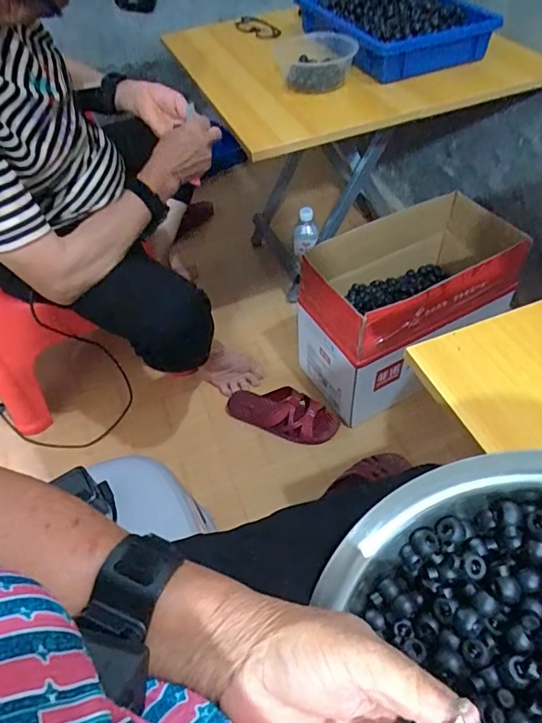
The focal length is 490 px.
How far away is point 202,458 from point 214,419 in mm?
87

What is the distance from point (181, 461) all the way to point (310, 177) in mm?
845

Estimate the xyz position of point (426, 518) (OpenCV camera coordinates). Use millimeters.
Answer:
(104, 106, 331)

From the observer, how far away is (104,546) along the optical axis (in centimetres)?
26.6

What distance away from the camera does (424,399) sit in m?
1.001

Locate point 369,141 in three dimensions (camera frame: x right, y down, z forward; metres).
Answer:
(0.203, -0.452, 1.019)

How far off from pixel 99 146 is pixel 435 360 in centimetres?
64.7

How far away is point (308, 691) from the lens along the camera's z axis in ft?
0.759

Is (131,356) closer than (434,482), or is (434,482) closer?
(434,482)

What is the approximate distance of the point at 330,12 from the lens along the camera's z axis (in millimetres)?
975

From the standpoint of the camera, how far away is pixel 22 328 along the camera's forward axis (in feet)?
2.924

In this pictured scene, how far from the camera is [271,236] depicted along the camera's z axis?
140.7cm

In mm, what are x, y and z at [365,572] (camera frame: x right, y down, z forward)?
(65, 145, 337)

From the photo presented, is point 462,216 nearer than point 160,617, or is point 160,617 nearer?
point 160,617

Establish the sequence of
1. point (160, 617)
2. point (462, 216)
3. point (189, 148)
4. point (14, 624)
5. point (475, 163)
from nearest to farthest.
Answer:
point (14, 624) < point (160, 617) < point (189, 148) < point (462, 216) < point (475, 163)

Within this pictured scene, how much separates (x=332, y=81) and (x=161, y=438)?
74.7cm

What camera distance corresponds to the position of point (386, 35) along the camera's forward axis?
2.830ft

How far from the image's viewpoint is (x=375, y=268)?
41.25 inches

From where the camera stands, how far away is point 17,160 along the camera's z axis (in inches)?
24.79

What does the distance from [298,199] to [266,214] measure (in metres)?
0.104

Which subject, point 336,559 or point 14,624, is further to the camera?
point 336,559

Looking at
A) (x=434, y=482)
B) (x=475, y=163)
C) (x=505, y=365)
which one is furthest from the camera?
(x=475, y=163)

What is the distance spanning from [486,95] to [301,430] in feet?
2.223
